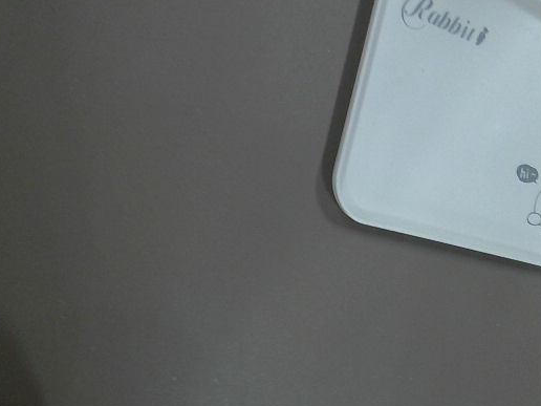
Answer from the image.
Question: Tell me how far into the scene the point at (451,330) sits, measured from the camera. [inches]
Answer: 18

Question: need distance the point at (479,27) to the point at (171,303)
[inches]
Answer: 13

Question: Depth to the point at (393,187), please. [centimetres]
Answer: 40

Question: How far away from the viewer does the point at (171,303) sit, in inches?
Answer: 14

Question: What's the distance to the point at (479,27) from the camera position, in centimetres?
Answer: 42

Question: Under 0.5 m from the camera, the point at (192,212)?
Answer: yes

